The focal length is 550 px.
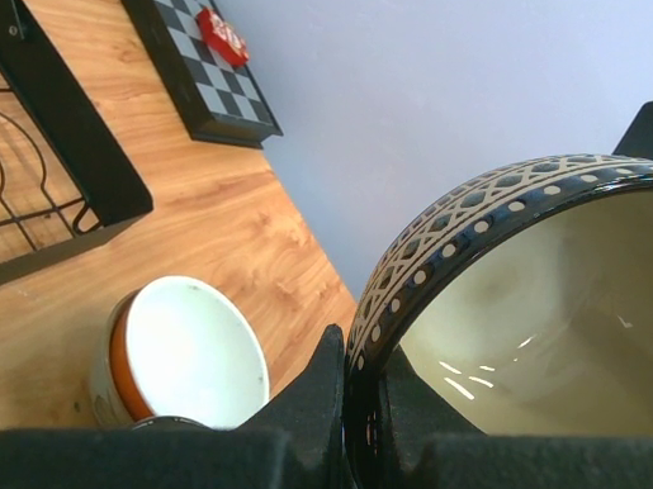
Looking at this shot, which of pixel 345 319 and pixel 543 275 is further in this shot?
pixel 345 319

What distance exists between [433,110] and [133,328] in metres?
0.536

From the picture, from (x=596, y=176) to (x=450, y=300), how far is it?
0.057m

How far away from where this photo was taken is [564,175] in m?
0.105

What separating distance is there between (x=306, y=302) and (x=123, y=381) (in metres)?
0.374

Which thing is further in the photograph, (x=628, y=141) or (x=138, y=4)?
(x=138, y=4)

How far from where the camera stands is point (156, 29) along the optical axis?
2.078ft

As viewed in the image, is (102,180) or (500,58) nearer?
(102,180)

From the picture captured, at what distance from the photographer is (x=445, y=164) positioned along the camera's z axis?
74.3 centimetres

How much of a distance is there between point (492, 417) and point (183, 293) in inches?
10.28

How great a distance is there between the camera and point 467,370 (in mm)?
154

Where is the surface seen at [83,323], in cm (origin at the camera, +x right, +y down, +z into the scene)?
(-16.8, 5.5, 38.7)

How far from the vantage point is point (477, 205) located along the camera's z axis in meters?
0.108

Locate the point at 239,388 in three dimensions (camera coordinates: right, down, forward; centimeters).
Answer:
(-6.1, 10.1, 38.5)

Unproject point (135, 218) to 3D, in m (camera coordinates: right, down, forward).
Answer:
(-0.131, -0.017, 0.386)

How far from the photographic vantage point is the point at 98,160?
0.407 meters

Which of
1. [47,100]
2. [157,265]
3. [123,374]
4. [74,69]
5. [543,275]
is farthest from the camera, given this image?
[74,69]

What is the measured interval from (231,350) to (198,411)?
49 mm

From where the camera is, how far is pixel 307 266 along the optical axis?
71.6 cm

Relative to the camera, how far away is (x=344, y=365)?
11.5 centimetres

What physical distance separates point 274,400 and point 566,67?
2.294 ft

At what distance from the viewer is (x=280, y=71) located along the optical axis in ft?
2.574

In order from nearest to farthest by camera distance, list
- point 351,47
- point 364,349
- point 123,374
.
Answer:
point 364,349
point 123,374
point 351,47
